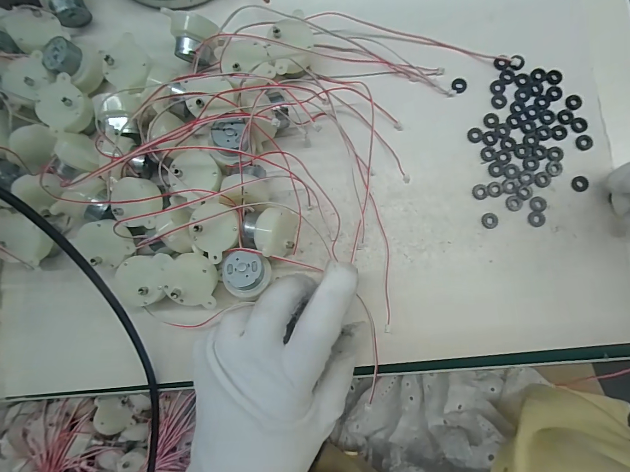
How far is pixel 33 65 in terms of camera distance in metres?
0.225

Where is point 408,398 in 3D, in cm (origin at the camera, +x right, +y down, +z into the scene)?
(9.0, 15.6, 31.4)

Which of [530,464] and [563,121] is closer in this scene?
[530,464]

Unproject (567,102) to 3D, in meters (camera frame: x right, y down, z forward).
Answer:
(0.176, -0.094, 0.228)

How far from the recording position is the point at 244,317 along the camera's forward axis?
190 mm

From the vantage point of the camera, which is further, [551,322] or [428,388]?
[428,388]

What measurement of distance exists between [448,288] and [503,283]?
1.46 inches

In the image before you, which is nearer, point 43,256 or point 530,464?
point 530,464

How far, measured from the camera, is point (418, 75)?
232 millimetres

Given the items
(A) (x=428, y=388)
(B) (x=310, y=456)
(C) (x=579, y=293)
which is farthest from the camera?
(A) (x=428, y=388)

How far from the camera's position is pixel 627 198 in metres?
0.205

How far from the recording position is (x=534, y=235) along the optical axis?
0.221 m

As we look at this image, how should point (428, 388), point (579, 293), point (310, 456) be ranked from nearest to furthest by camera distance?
1. point (310, 456)
2. point (579, 293)
3. point (428, 388)

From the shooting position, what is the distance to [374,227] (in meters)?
0.229

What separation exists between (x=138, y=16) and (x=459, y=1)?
0.249 meters

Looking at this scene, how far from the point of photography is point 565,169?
0.737ft

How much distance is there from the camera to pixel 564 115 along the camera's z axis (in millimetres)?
228

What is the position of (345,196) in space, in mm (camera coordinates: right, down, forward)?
(22, -29, 234)

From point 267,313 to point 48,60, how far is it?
233 mm

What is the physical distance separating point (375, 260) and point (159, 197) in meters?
0.151

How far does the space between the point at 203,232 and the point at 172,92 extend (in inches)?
3.90

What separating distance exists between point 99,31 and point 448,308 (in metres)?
0.339

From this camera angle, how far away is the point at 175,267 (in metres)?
0.205
